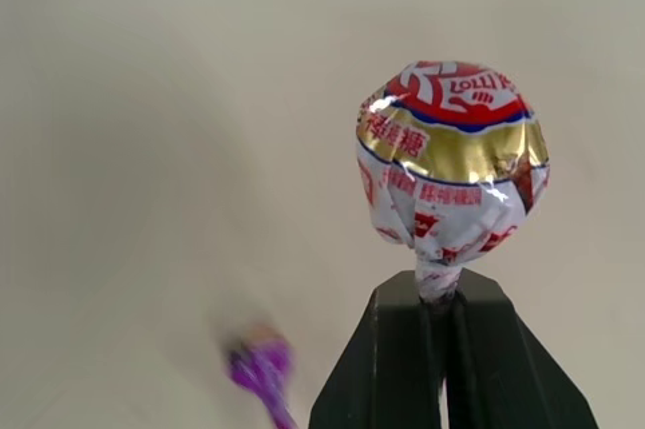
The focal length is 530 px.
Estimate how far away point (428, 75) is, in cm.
8.1
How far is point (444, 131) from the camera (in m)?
0.07
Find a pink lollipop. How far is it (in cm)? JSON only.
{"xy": [451, 155], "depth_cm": 7.3}
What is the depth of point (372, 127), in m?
0.08
